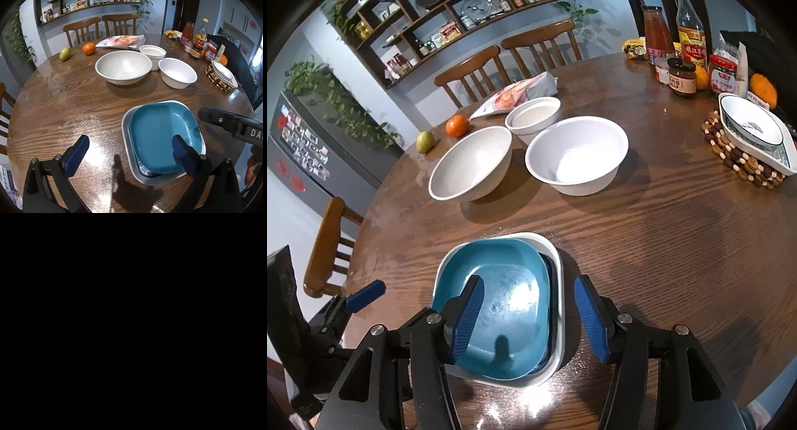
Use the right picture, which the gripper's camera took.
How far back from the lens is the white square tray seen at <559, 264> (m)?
0.172 m
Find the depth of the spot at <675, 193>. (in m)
0.182 m
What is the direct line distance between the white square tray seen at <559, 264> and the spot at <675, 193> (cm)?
15.2 cm
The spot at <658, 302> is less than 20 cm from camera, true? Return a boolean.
true
